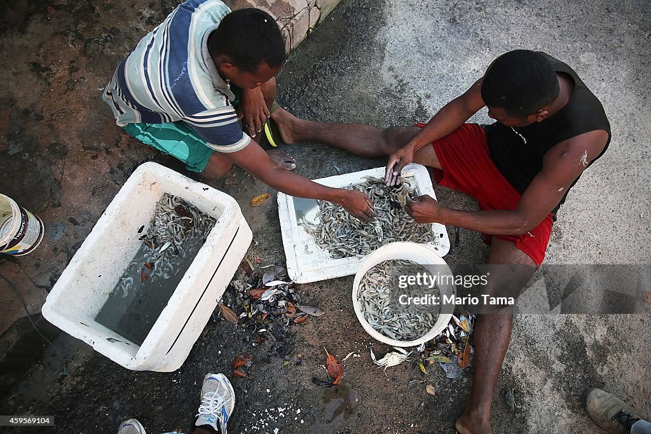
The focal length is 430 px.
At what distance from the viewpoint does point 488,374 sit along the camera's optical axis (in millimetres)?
2746

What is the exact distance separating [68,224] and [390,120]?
2539 mm

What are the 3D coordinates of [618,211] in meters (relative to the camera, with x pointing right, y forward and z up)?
(2.26, 3.30, 0.04)

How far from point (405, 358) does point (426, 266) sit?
0.64 m

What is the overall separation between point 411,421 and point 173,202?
6.95 feet

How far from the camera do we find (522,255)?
9.13 feet

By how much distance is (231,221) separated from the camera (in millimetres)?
2500

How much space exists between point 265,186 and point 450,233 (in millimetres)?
1455

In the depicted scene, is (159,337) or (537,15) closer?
(159,337)

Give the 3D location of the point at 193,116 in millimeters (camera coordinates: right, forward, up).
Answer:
(-688, 2232, 524)

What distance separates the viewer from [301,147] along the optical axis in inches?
136

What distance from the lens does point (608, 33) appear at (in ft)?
12.6

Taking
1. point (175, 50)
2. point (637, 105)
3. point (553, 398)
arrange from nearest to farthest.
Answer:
1. point (175, 50)
2. point (553, 398)
3. point (637, 105)

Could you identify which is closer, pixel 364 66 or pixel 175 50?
pixel 175 50

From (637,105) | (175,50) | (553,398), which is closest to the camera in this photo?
(175,50)

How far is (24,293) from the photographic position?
9.04 ft

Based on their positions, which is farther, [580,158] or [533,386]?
[533,386]

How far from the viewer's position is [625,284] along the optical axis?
124 inches

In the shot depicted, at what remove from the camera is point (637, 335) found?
3.02m

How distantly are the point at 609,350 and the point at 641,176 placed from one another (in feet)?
4.62

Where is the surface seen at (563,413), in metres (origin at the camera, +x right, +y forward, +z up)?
(1.59, 2.86, -1.31)

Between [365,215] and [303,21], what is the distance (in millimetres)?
1892

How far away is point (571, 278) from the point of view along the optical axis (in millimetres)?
3164
